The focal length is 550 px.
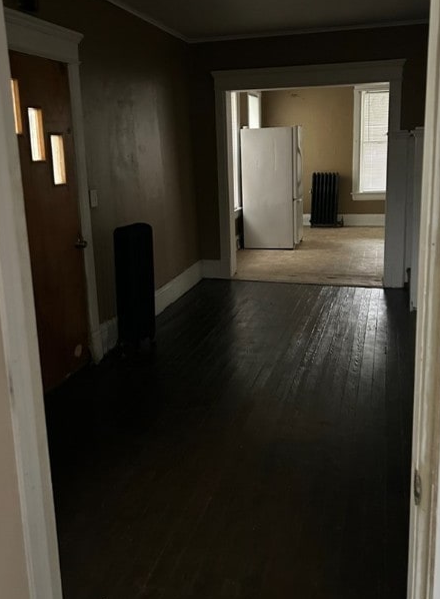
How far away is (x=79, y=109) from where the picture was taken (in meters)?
3.63

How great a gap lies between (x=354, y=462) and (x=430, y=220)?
2.12 meters

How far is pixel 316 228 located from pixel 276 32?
4.56 metres

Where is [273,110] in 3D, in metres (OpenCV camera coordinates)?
(0.93, -3.29, 9.48)

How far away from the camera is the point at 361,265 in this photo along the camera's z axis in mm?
6791

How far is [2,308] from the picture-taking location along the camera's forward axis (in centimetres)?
107

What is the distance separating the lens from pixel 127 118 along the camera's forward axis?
173 inches

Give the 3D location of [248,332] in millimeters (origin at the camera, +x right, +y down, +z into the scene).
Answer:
(235, 264, 4593)

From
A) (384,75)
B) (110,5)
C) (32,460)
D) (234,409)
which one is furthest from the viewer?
(384,75)

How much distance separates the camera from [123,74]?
14.1ft

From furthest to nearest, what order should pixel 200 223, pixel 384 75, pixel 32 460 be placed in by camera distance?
pixel 200 223
pixel 384 75
pixel 32 460

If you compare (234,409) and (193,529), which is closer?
(193,529)

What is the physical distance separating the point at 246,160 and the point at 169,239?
285cm

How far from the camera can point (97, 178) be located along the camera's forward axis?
3959mm

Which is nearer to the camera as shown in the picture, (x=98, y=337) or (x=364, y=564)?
(x=364, y=564)

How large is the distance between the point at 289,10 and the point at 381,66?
1.25 m

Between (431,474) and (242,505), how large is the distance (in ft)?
5.48

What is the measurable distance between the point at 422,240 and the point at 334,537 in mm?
1691

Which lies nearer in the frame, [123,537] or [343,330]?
[123,537]

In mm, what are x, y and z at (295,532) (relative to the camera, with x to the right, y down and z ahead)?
(298, 914, 2245)

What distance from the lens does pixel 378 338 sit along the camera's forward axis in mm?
4376

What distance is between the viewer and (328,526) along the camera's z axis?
2279 millimetres

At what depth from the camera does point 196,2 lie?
422cm
